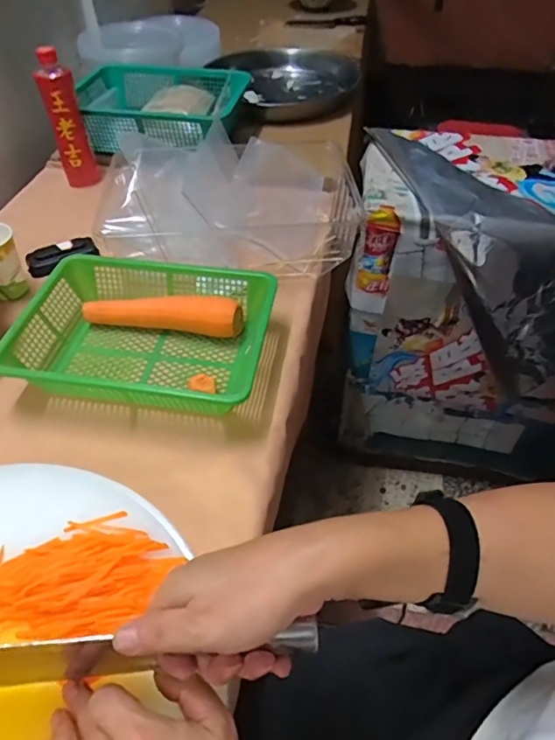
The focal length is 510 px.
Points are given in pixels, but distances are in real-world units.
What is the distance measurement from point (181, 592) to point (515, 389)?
2.654 feet

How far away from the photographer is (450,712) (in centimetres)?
46.2

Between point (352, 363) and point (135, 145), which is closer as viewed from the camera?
point (135, 145)

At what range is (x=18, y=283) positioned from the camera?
749mm

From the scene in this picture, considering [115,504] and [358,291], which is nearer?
[115,504]

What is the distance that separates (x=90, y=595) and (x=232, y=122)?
3.412ft

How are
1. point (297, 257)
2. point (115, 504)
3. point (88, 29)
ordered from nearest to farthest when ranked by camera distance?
point (115, 504) < point (297, 257) < point (88, 29)

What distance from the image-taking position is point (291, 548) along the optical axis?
0.311m

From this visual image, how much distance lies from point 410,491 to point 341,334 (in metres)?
0.512

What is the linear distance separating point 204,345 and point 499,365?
55.3 cm

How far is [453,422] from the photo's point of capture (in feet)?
3.879

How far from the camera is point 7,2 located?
0.926 metres

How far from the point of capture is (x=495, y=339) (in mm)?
903

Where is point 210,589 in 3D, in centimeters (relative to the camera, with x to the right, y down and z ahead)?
(-3.9, 13.0, 30.2)

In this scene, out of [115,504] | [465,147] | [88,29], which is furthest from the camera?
[88,29]

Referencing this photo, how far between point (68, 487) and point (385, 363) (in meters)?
0.729

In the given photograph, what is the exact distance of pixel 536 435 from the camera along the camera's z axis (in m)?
1.184

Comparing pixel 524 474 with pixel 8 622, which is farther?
pixel 524 474

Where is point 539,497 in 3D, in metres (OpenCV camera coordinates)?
(0.184, 0.089, 0.361)

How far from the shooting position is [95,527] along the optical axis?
1.535 ft

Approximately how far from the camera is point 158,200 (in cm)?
69.1

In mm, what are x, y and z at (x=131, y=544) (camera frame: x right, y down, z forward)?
(-128, 154, 451)

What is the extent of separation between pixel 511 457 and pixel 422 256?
64.3 centimetres
